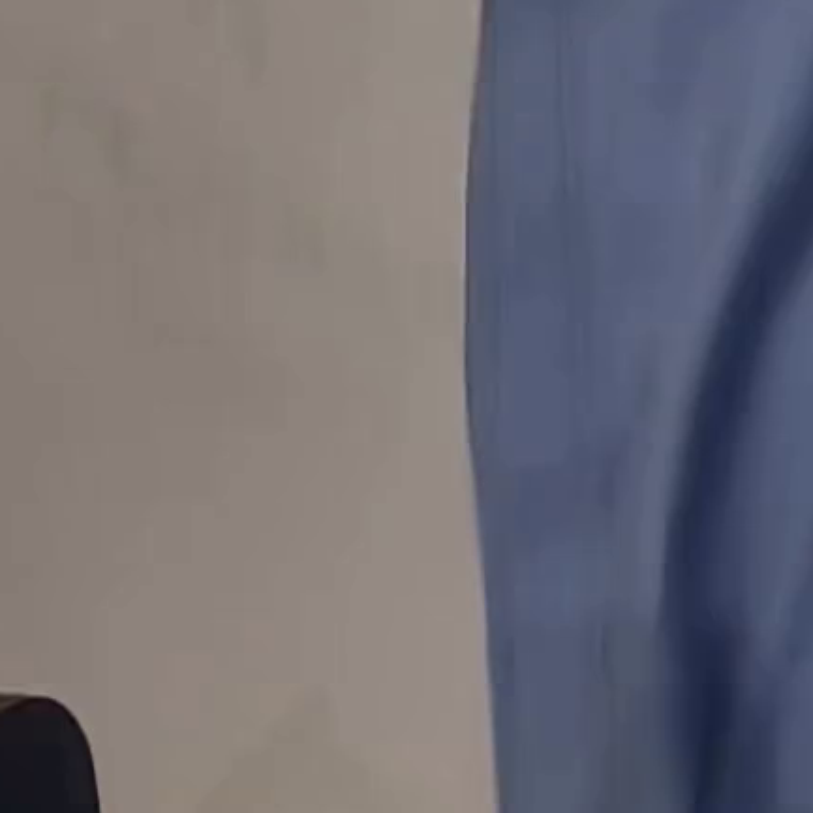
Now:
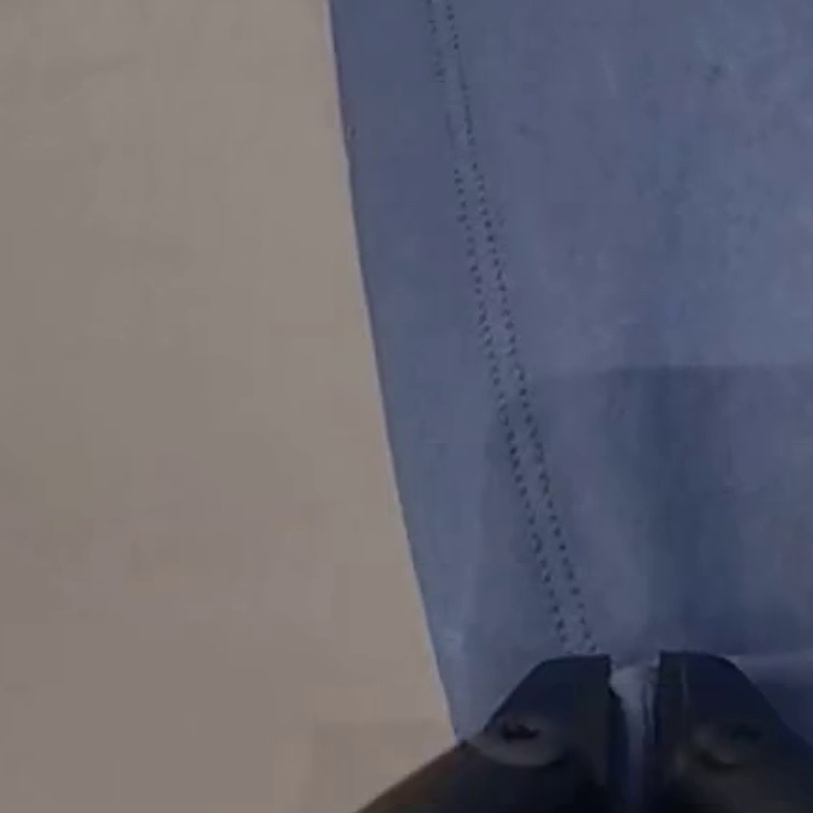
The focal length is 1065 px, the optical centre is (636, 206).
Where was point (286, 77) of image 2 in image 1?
[442, 584]
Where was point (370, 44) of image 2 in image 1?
[516, 578]
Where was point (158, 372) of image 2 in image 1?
[315, 795]
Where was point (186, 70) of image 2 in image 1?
[354, 546]
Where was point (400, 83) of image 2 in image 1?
[538, 620]
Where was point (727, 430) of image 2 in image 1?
out of view
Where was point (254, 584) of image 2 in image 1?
out of view
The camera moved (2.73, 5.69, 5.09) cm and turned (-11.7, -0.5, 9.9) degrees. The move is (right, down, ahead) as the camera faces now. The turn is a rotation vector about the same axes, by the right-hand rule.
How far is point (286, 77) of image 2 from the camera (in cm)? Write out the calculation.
Same point in image 1: (442, 584)
Lens distortion: too large to triangulate
Estimated depth ≈ 15.7 cm
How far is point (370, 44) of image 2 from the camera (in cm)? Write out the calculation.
Same point in image 1: (516, 578)
Lens distortion: too large to triangulate
Estimated depth ≈ 15.4 cm
